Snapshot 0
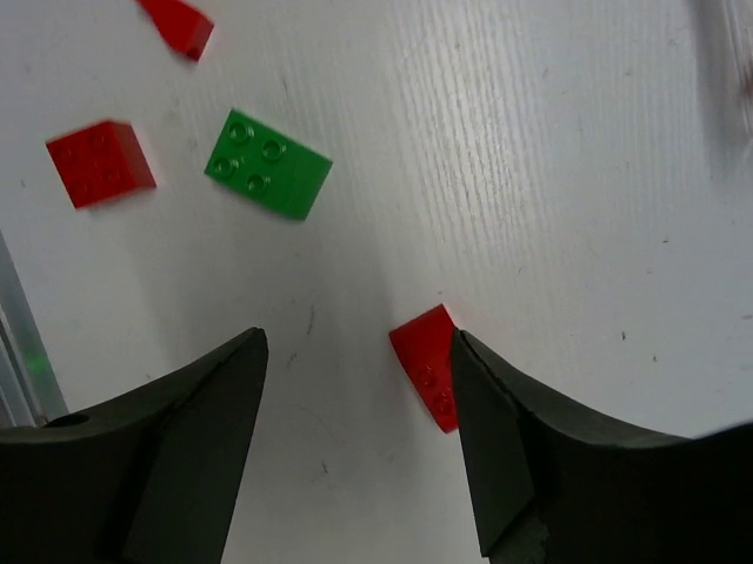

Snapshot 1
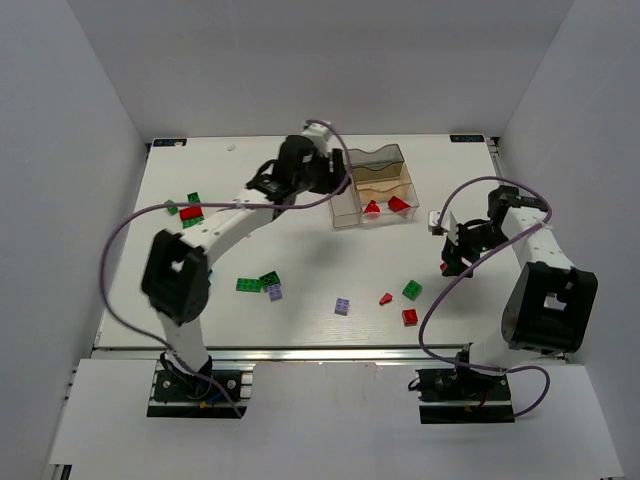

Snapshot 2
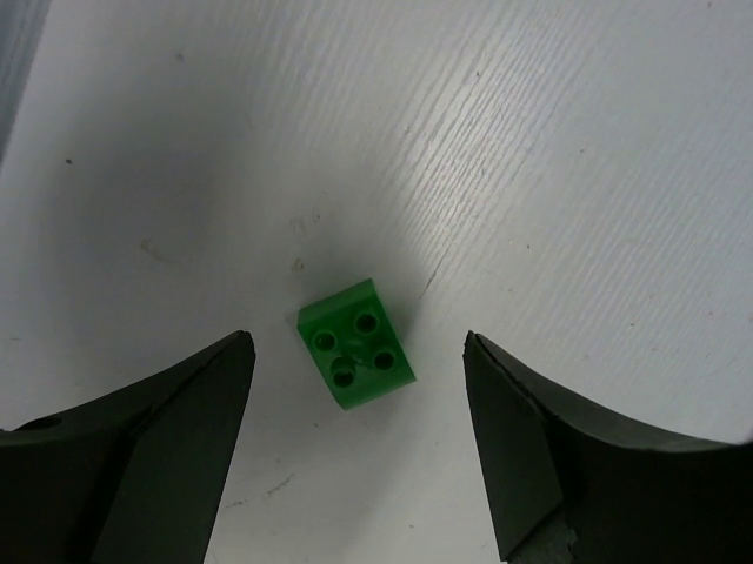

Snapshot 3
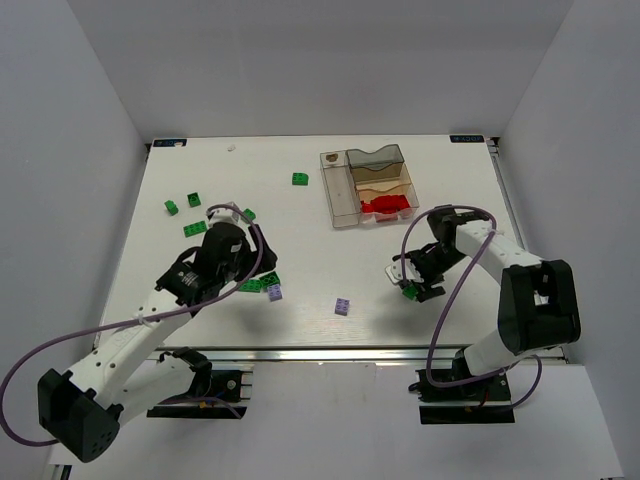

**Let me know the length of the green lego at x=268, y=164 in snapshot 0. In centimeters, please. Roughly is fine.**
5 cm.

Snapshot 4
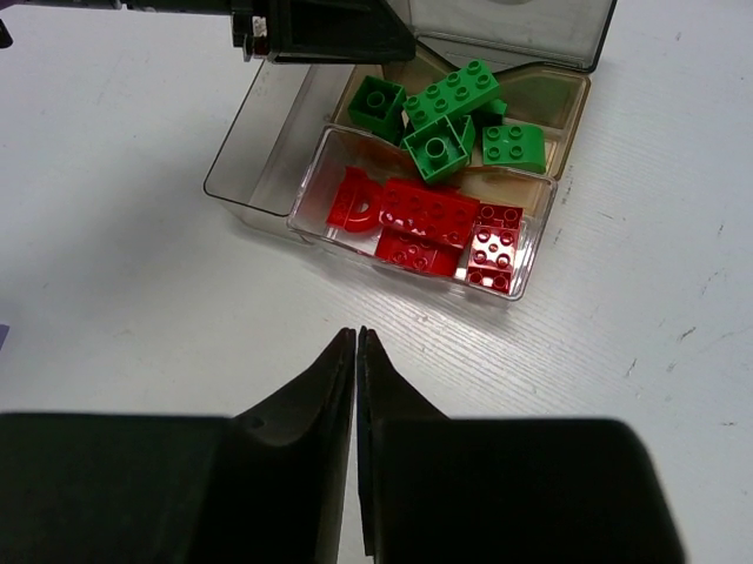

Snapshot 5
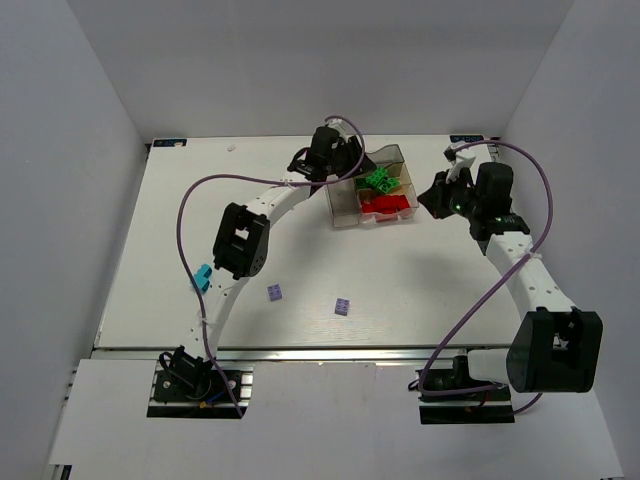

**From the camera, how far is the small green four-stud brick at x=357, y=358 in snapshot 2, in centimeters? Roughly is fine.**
17 cm.

